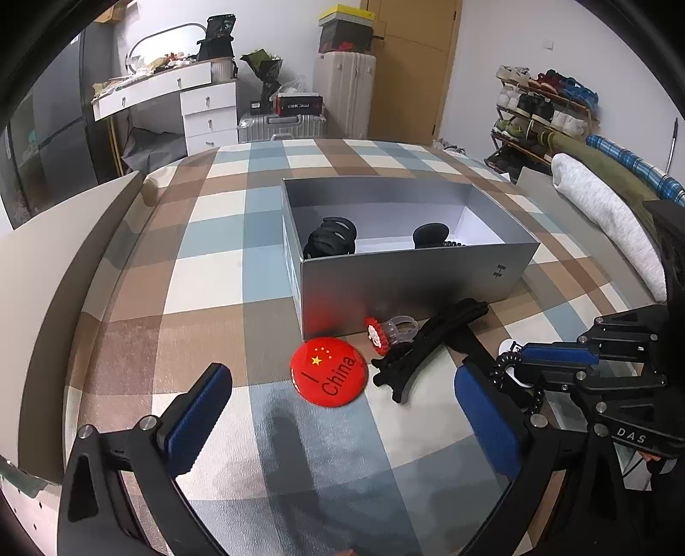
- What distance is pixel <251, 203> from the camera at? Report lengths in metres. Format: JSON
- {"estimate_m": 0.273}
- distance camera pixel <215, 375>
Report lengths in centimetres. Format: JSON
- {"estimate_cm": 9.4}
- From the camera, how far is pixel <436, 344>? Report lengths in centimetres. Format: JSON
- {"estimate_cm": 15.0}
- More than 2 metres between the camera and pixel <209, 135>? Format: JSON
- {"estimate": false}
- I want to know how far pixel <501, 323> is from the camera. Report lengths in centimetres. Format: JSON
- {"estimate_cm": 18.7}
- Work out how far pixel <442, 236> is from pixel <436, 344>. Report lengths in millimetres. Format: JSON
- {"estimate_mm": 88}
